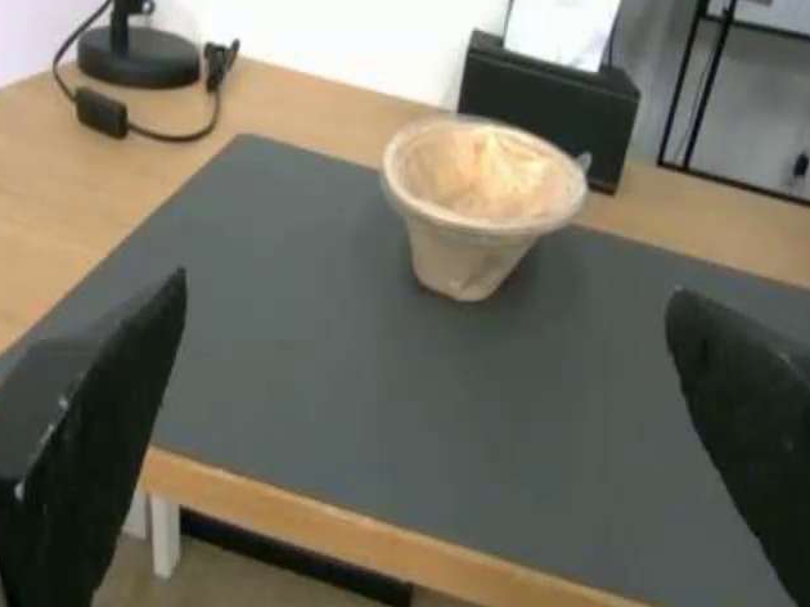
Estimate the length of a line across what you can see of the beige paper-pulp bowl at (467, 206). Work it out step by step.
Actual size ~ 11.6 cm
Opposite edges: (382, 172), (542, 236)
Size in pixels = sqrt((542 - 382)**2 + (236 - 172)**2) = 172 px
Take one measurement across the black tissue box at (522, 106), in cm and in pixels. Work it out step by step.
Actual size ~ 19.5 cm
Opposite edges: (462, 90), (631, 135)
Size in pixels = sqrt((631 - 462)**2 + (135 - 90)**2) = 175 px
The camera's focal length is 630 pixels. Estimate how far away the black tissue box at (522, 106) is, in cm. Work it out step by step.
Distance from the camera = focal length * actual size / size in pixels = 630 * 19.5 / 175 = 70.2 cm
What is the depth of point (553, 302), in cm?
50.1
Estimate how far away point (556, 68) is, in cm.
71.4
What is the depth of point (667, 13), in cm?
274.4
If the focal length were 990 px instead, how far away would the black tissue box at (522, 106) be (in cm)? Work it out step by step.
Distance from the camera = focal length * actual size / size in pixels = 990 * 19.5 / 175 = 110.3 cm
